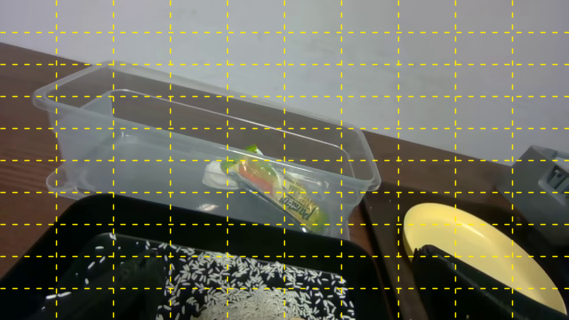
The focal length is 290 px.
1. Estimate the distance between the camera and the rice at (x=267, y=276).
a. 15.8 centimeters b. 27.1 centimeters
b. 27.1 centimeters
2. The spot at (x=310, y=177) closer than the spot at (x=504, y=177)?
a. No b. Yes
b. Yes
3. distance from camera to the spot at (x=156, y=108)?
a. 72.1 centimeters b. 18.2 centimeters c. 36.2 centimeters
c. 36.2 centimeters
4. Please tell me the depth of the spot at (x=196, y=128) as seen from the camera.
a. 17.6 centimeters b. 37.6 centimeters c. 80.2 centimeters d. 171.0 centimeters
b. 37.6 centimeters
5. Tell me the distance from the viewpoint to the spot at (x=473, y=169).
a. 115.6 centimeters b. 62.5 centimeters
b. 62.5 centimeters
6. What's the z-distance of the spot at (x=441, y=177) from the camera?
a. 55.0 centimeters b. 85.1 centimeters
a. 55.0 centimeters
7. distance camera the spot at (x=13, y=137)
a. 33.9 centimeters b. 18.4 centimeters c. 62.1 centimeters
a. 33.9 centimeters
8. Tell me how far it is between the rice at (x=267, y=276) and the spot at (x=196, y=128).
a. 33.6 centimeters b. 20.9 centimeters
b. 20.9 centimeters
